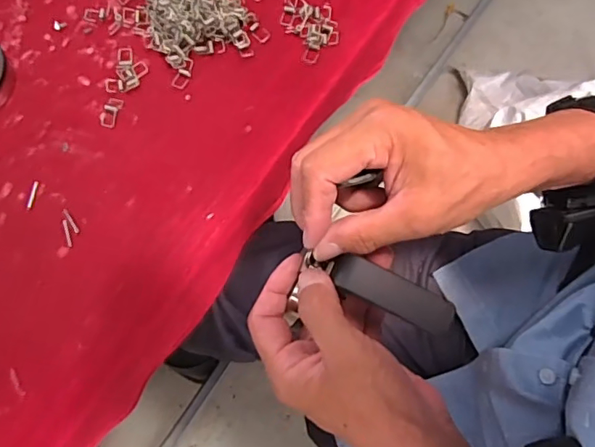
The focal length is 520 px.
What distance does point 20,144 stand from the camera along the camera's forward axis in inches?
15.39

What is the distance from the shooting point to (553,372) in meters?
0.36

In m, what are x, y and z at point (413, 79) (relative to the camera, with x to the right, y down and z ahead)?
(0.269, -0.330, 1.199)

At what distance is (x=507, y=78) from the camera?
1.15 metres

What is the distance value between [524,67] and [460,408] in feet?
3.32

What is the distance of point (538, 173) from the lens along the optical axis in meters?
0.30

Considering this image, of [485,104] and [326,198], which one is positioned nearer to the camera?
[326,198]

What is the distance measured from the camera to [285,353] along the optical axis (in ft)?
1.00

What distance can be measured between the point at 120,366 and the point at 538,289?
35.5cm

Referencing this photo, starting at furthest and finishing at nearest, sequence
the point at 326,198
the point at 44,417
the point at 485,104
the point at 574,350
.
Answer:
the point at 485,104, the point at 574,350, the point at 44,417, the point at 326,198

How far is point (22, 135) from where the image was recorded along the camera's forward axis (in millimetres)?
394

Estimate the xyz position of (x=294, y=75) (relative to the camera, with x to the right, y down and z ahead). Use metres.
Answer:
(-0.001, -0.115, 0.411)

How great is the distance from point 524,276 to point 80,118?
395mm

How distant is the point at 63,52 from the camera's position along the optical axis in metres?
0.42

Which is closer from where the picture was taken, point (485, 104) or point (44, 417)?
point (44, 417)

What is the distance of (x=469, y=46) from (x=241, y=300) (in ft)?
3.20

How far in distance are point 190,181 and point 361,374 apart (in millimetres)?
196

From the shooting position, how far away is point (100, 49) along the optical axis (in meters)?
0.42

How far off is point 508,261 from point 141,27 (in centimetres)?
36.9

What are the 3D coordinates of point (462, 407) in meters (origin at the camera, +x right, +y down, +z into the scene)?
(0.143, 0.159, 0.442)

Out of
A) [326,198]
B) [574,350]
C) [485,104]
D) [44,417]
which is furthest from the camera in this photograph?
[485,104]

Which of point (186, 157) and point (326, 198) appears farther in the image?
point (186, 157)

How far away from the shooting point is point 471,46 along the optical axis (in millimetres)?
1201
